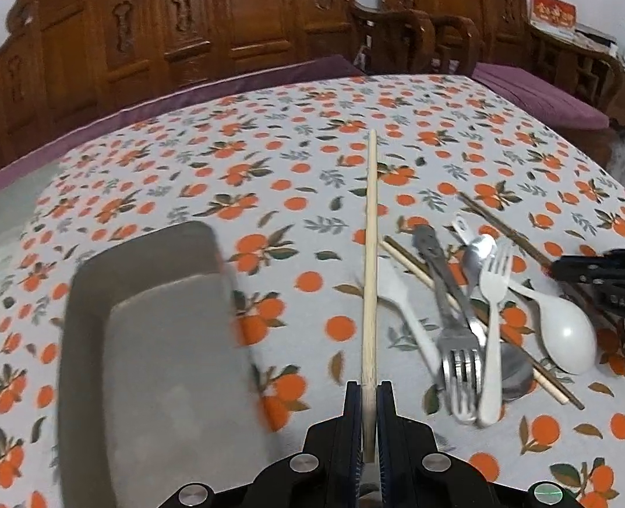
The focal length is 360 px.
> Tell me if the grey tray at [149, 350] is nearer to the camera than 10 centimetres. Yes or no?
No
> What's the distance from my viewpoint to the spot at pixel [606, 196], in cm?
Estimated at 35.3 centimetres.
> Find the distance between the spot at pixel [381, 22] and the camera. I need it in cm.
86.5 centimetres from the camera.
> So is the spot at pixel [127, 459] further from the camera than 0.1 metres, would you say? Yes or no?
Yes
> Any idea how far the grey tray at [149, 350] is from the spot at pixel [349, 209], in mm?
Roughly 215 millimetres in a straight line.
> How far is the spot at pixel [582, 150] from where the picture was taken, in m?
I'd estimate 0.917 metres.
